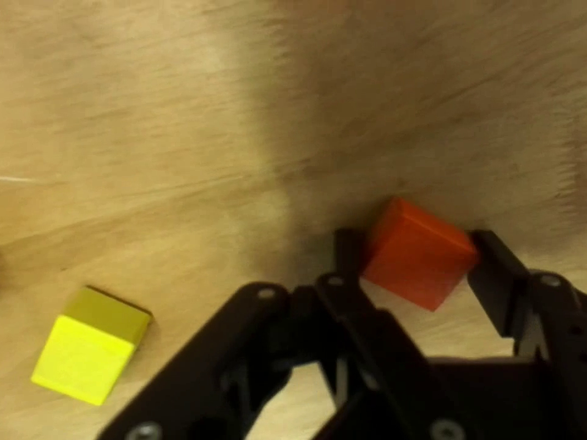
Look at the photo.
how long is the thing, the small yellow block at column 99, row 329
In m, please. -> 0.040 m
